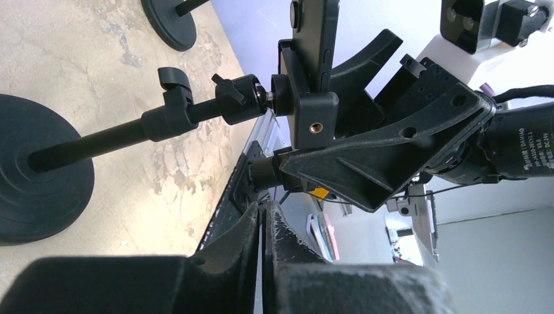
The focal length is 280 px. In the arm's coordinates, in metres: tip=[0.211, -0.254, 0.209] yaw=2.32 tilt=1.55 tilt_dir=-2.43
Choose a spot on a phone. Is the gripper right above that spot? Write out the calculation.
Phone: pixel (314, 13)
Where the gripper would land: (33, 265)
Offset right in the picture ≈ -0.055 m, after correcting for the viewing angle (in raw pixels, the point is right of the landing spot)
Offset up in the picture ≈ 0.065 m
Picture right, in the arm's axes = (cos(yaw), sin(yaw)) = (cos(2.32), sin(2.32)) = (-0.681, 0.732)
Picture up, in the arm's axes = (-sin(yaw), cos(yaw)) = (-0.732, -0.681)
Move = offset right × picture right + offset up × picture up = -0.055 × (-0.681, 0.732) + 0.065 × (-0.732, -0.681) = (-0.010, -0.085) m
Target = tip + move = (0.211, -0.254) + (-0.010, -0.085) = (0.201, -0.339) m
Length of the move = √((-0.010)² + (-0.085)²) = 0.086 m
Lined up (within 0.02 m)? 0.086 ≥ 0.02, so no
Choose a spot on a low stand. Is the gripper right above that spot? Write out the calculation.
Low stand: pixel (168, 12)
Where the gripper would land: (33, 265)
Offset right in the picture ≈ -0.023 m, after correcting for the viewing angle (in raw pixels, the point is right of the landing spot)
Offset up in the picture ≈ 0.378 m
Picture right, in the arm's axes = (cos(yaw), sin(yaw)) = (cos(2.32), sin(2.32)) = (-0.681, 0.732)
Picture up, in the arm's axes = (-sin(yaw), cos(yaw)) = (-0.732, -0.681)
Move = offset right × picture right + offset up × picture up = -0.023 × (-0.681, 0.732) + 0.378 × (-0.732, -0.681) = (-0.261, -0.274) m
Target = tip + move = (0.211, -0.254) + (-0.261, -0.274) = (-0.050, -0.528) m
Length of the move = √((-0.261)² + (-0.274)²) = 0.378 m
Lined up (within 0.02 m)? 0.378 ≥ 0.02, so no
